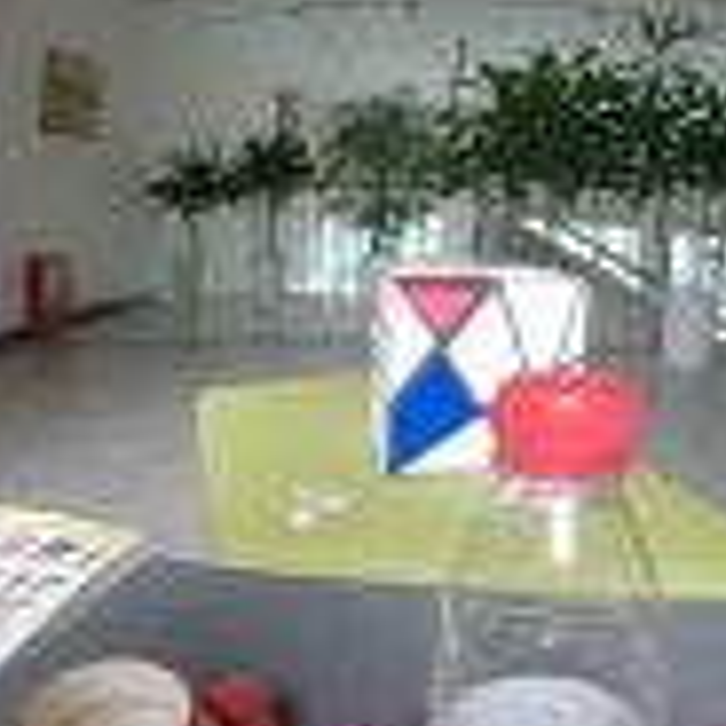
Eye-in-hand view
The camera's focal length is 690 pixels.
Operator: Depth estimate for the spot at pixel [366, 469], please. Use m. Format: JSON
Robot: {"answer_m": 0.75}
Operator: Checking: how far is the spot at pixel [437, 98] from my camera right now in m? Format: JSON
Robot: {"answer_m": 7.90}
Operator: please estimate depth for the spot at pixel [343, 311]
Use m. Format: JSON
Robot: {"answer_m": 5.50}
